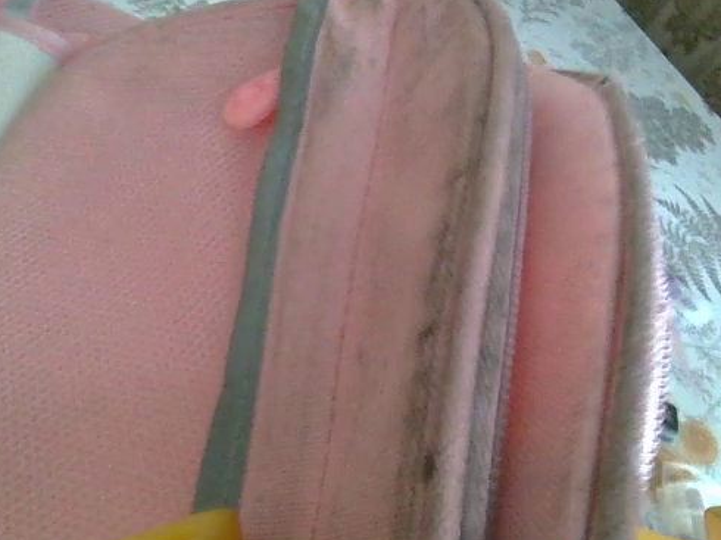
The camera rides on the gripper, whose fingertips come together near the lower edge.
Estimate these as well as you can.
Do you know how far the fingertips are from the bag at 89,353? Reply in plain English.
The gap from the gripper tips to the bag at 89,353 is around 2.9 in.
